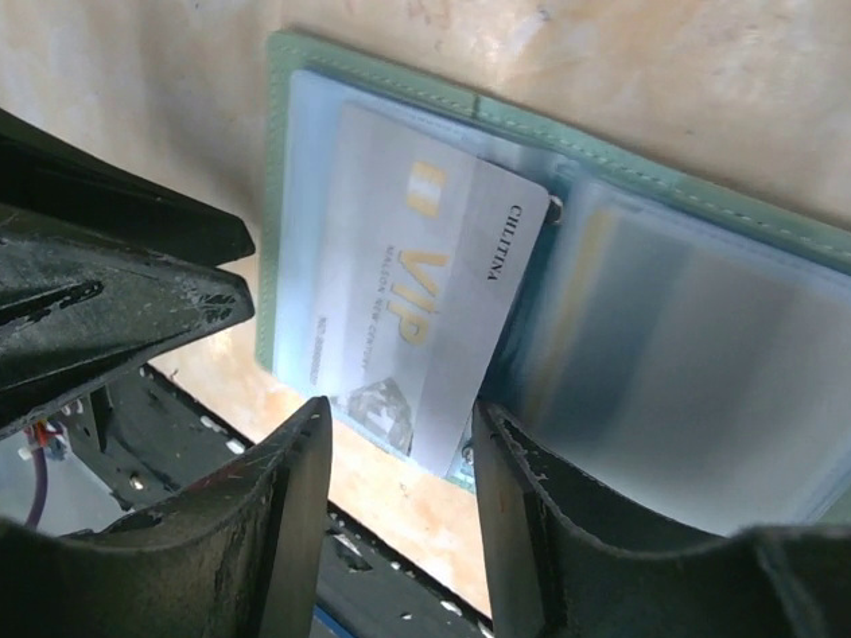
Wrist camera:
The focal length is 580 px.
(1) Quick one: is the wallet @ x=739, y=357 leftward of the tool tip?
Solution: No
